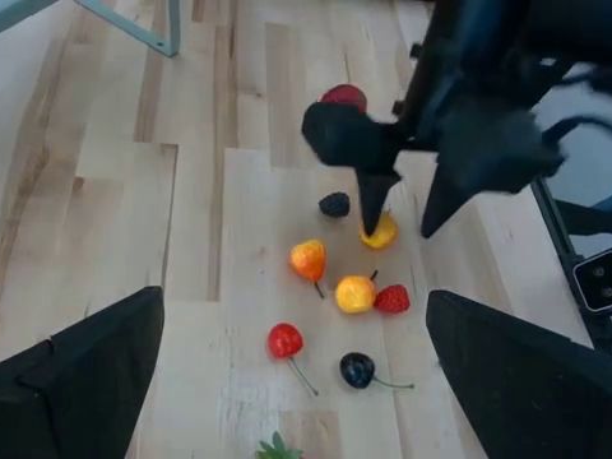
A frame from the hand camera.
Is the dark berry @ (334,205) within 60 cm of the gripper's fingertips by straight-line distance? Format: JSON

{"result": true}

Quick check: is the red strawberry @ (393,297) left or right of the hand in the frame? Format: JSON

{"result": "right"}

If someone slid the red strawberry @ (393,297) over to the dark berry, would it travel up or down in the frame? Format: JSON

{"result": "up"}

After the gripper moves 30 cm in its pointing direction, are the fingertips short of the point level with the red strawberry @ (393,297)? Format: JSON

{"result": false}

